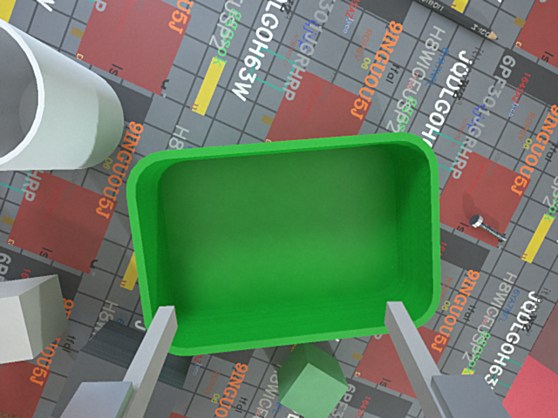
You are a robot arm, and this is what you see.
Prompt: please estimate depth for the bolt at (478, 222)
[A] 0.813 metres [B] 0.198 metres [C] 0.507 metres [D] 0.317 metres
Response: [D]

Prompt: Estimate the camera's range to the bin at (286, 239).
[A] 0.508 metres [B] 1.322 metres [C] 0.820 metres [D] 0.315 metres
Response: [D]

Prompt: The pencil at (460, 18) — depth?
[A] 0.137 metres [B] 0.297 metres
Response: [B]

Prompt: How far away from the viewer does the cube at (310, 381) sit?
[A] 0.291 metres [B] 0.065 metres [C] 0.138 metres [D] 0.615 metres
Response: [A]

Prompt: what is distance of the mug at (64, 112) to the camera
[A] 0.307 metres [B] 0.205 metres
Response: [B]

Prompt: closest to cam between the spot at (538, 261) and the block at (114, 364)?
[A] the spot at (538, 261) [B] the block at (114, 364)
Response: [B]

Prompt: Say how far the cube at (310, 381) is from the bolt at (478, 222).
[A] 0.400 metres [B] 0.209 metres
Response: [B]

